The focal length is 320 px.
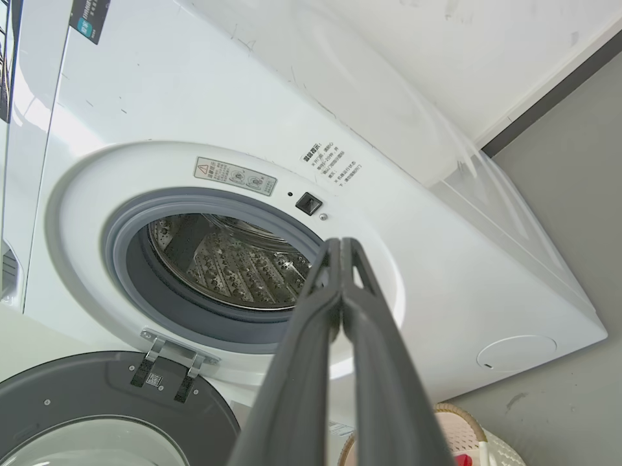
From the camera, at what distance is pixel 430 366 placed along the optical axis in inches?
19.86

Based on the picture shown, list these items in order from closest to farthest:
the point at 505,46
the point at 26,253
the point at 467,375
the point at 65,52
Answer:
the point at 65,52 < the point at 26,253 < the point at 467,375 < the point at 505,46

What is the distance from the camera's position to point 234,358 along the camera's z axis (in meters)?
0.605

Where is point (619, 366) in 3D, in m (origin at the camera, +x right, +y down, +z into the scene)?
(0.436, 0.190, 0.402)

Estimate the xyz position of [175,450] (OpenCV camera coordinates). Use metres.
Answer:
(-0.221, 0.355, 0.528)

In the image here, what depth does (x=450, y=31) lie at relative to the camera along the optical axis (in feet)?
2.283

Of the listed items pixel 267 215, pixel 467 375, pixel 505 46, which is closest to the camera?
pixel 267 215

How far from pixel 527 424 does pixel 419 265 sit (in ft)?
1.198

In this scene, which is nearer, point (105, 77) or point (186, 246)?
point (105, 77)

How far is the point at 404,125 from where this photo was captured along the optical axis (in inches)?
15.87

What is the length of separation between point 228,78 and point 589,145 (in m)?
0.747

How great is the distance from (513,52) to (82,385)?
3.516ft

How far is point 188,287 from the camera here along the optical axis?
0.612m

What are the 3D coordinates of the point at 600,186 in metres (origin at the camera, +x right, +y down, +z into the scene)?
(0.552, -0.089, 0.552)

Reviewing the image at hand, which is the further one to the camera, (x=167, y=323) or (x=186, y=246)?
(x=186, y=246)

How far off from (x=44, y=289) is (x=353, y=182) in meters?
0.507

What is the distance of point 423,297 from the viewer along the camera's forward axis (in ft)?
1.296

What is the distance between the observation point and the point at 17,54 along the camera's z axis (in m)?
0.271

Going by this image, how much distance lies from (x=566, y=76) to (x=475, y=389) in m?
0.746

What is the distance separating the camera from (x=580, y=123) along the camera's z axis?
65.7 cm

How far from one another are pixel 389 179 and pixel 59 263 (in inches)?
18.43

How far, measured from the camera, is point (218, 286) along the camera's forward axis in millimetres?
751

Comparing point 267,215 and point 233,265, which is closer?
point 267,215
